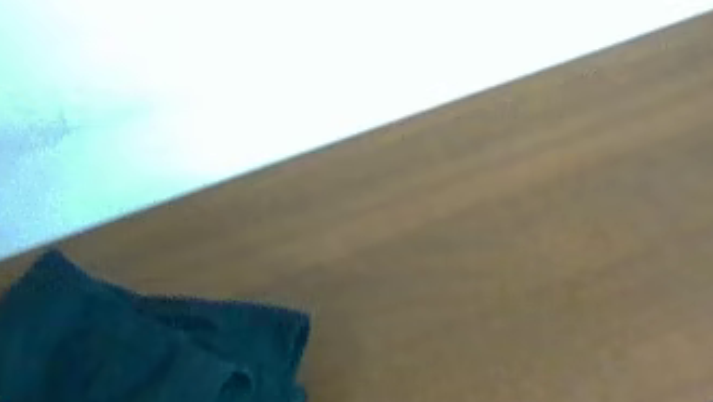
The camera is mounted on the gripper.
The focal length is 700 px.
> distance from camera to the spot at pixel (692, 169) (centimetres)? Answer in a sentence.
Its depth is about 63.2 cm.
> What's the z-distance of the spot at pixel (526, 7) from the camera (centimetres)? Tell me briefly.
69.9 cm.
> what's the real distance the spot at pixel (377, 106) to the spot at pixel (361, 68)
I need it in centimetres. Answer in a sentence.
It comes to 5.2 cm.
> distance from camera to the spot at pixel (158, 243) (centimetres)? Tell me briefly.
Approximately 69.4 cm.
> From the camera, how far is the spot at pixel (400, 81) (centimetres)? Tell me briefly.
71.7 cm.
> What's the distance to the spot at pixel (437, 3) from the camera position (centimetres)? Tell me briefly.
Approximately 66.8 cm.
